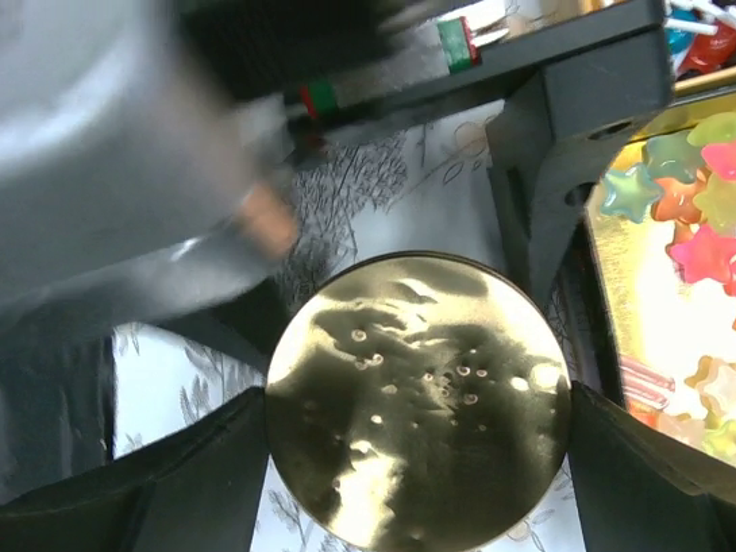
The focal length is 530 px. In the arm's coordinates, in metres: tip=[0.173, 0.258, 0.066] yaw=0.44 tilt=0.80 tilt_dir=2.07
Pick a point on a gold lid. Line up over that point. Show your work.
Gold lid: at (419, 388)
Where the gripper would land: (422, 397)
Gap right in the image ≈ 0.000 m
Gap up in the image ≈ 0.004 m
Image right, in the arm's axes = (cos(yaw), sin(yaw)) = (cos(0.44), sin(0.44)) = (0.905, 0.426)
Image up, in the arm's axes = (-sin(yaw), cos(yaw)) = (-0.426, 0.905)
Move = gap right · image right + gap up · image up = 0.000 · (0.905, 0.426) + 0.004 · (-0.426, 0.905) = (-0.002, 0.004) m
Goal = tip + move = (0.173, 0.258) + (-0.002, 0.004) = (0.171, 0.262) m
Distance to move = √((-0.002)² + 0.004²) = 0.004 m
Already lined up (within 0.02 m)? 0.004 < 0.02, so yes
